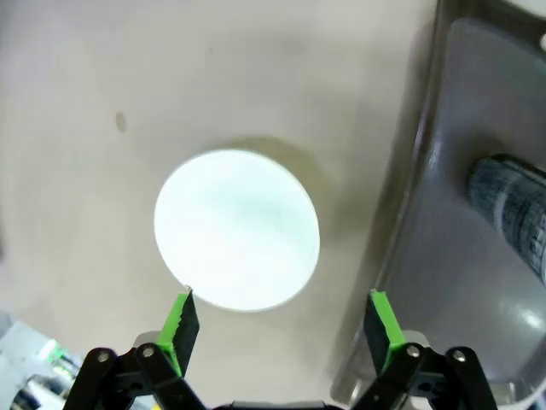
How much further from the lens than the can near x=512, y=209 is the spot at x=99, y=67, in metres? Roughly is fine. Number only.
0.09
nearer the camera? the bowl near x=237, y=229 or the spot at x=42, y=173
bowl near x=237, y=229
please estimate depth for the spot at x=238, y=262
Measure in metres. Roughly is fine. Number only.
0.20
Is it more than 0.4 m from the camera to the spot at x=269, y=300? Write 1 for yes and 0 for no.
0
